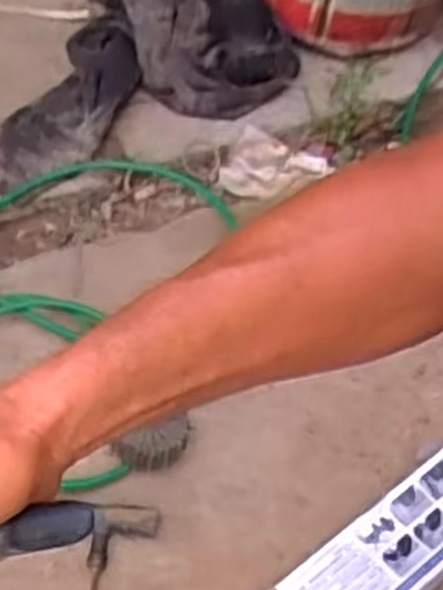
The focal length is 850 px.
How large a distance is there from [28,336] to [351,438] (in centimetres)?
33.4

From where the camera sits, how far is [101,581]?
673 mm

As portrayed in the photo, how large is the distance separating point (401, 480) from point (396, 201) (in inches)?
16.89

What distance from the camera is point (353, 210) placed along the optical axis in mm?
377

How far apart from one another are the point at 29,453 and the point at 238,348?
102 mm

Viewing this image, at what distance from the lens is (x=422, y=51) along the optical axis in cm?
125.8

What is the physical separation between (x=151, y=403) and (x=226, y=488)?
16.29 inches

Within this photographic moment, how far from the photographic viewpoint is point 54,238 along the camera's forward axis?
0.976m

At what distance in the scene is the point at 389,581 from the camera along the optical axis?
2.237 ft

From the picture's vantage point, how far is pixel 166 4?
1157mm

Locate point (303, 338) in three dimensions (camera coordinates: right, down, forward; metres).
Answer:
(0.035, 0.020, 0.380)

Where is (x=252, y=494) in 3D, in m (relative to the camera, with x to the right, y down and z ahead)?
(0.028, 0.179, 0.749)

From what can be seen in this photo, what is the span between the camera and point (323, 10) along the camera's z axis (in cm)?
113.6

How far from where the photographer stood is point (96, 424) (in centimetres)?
34.2

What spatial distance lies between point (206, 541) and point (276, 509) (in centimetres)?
7.3

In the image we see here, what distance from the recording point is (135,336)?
34.5 centimetres

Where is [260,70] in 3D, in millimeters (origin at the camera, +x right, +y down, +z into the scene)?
(45, -280, 1149)
